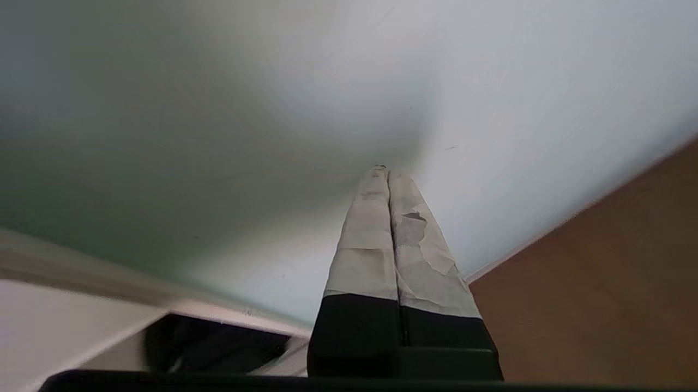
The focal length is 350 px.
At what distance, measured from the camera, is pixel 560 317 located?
2.586 ft

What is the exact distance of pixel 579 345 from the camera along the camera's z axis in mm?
758

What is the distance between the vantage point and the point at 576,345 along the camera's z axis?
0.758 m

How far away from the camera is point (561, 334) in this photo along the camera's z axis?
2.520 feet

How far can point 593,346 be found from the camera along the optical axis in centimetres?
75.6
